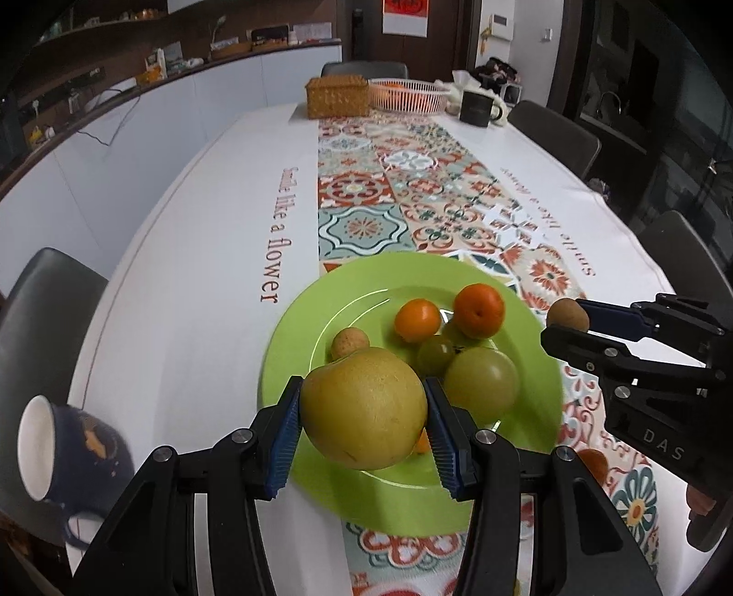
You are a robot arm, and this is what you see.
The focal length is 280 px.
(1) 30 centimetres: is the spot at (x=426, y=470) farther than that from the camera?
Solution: no
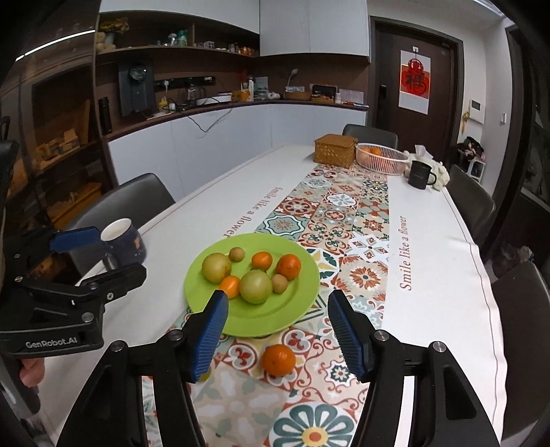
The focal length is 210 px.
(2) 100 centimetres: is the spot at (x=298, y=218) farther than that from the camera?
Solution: no
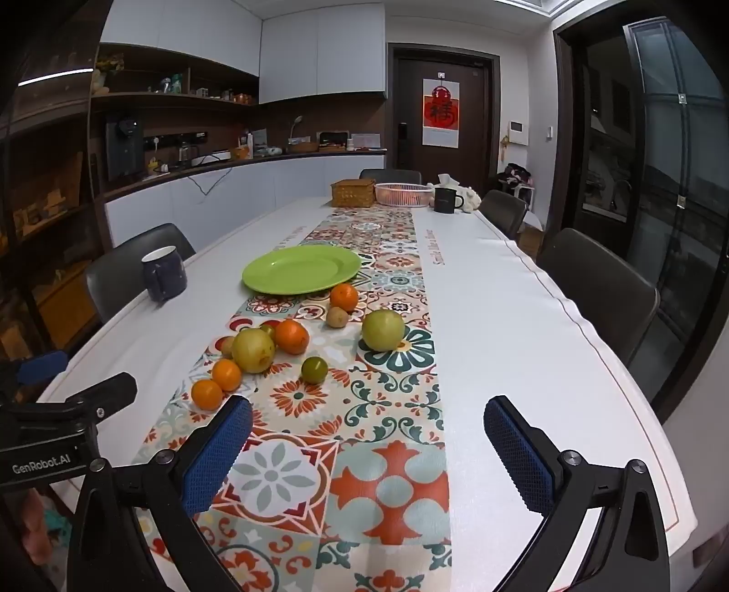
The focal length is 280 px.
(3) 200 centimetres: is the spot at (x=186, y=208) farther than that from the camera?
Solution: no
